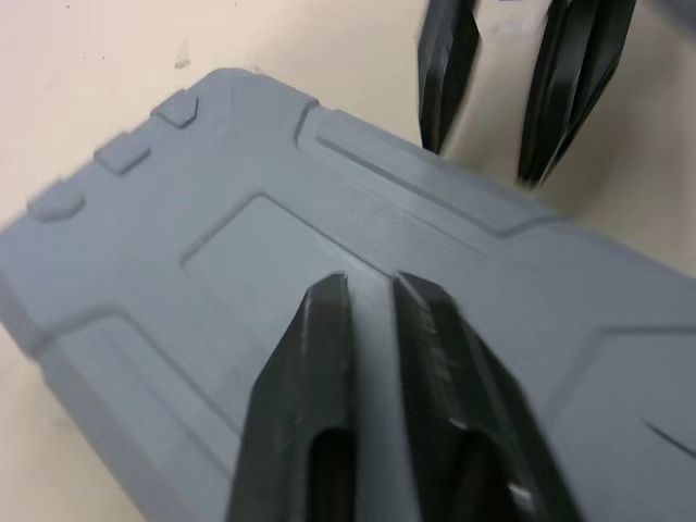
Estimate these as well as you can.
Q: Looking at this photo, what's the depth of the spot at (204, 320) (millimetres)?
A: Roughly 103 millimetres from the viewpoint.
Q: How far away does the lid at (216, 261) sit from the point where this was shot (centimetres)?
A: 11.2 centimetres, roughly.
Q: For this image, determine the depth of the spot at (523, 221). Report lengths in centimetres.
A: The depth is 10.9 centimetres.
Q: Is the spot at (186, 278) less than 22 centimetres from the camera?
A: Yep.
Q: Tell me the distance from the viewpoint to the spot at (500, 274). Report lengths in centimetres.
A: About 10.3 centimetres from the camera.
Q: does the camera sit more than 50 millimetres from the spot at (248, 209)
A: Yep.
